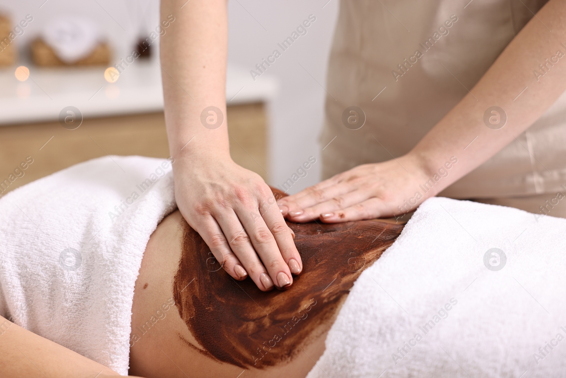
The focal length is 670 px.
Please work out how wide the rolled white towel @ 71,37 is. Use meters. -> Approx. 0.18 m.
How long is the wicker basket @ 54,60 from one end to the other? Use meters. -> Approx. 0.24 m.
